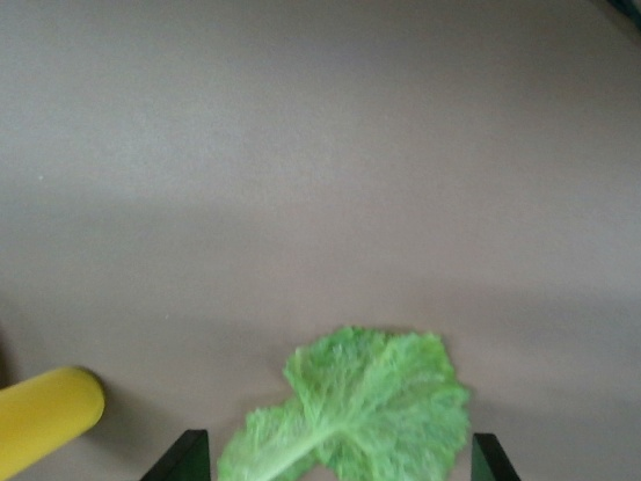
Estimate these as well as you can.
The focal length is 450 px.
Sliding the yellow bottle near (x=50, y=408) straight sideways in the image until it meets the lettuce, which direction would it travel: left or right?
right
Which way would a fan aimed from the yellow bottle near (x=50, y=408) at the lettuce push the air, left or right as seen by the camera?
right
